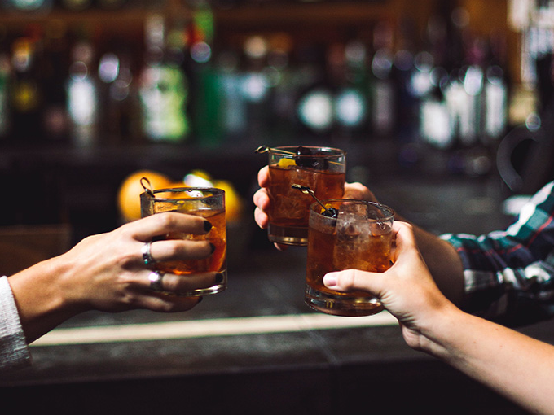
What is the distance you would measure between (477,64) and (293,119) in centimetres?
71

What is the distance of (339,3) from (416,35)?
37 cm

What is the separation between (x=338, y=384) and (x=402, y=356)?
0.09m

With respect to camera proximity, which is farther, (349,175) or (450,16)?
(450,16)

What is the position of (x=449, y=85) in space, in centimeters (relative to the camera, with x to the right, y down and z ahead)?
(64, -45, 268)

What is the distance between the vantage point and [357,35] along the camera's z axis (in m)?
2.97

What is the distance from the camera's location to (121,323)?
43.2 inches

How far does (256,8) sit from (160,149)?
681mm

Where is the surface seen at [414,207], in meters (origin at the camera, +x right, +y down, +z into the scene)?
(0.36, 0.00, 1.90)

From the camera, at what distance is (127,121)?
2.80 m

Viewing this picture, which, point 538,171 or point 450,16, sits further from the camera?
point 450,16

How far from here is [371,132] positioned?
2854 mm

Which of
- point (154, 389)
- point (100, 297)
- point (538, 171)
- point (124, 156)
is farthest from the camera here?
point (124, 156)

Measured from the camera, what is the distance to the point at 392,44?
287 cm

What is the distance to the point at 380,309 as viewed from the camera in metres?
0.75

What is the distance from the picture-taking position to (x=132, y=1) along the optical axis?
2.81 meters

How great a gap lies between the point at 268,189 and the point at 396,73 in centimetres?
210

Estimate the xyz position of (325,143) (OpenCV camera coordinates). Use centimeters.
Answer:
(19, -24, 276)

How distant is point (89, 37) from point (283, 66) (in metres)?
0.78

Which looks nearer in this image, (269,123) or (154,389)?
(154,389)

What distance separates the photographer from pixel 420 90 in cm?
282

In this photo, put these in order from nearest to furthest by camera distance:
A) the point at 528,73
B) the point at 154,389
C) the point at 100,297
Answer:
the point at 100,297, the point at 154,389, the point at 528,73

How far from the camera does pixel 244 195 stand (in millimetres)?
2594
